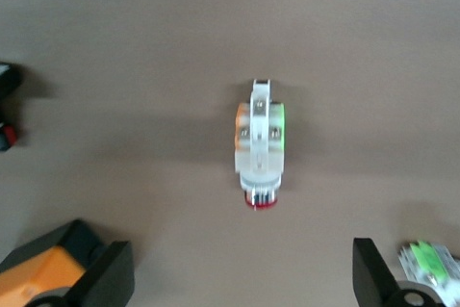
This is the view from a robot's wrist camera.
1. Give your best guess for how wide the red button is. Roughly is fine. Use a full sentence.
The physical width of the red button comes out to 3cm.
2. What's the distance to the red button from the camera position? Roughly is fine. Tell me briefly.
The red button sits 22cm from the camera.
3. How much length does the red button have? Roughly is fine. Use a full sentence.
The true length of the red button, not its pixel size, is 8cm.
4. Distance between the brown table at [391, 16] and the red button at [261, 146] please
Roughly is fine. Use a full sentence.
Measured point to point, the brown table and the red button are 11cm apart.
